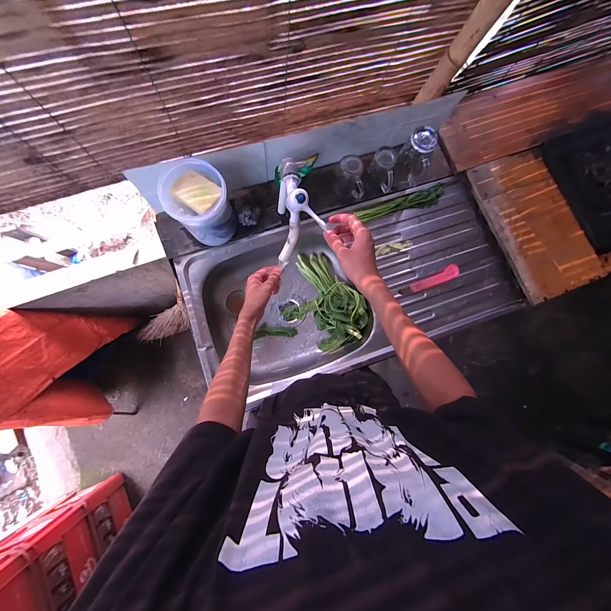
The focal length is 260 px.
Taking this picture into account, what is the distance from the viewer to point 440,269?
71.4cm

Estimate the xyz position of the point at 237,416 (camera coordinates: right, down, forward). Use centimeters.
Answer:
(-11.7, 19.0, 44.4)

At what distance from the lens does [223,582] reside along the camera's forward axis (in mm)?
190

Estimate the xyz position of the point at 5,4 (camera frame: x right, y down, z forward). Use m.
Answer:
(-0.398, -0.399, 0.344)

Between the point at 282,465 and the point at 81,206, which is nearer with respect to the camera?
the point at 282,465

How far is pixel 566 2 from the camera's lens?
0.600m

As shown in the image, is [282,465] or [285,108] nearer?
[282,465]

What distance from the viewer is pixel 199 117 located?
1.963ft

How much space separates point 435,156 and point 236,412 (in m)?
0.872

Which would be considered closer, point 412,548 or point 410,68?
point 412,548

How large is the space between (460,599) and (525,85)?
1211 millimetres

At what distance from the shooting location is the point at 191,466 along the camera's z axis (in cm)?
32.3

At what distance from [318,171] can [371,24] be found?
297 millimetres

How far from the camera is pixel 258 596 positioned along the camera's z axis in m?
0.180

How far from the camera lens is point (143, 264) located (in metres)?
0.908

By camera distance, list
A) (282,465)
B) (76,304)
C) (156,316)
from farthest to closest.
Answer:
1. (156,316)
2. (76,304)
3. (282,465)

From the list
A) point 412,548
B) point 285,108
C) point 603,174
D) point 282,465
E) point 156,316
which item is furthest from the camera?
point 156,316

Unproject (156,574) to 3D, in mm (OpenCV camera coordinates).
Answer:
(-115, 208, 200)

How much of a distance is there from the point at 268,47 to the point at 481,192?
0.635 m

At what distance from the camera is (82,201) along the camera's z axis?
1661 millimetres

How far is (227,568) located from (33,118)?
772 mm

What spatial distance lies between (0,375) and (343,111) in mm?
1371

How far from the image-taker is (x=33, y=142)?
20.94 inches
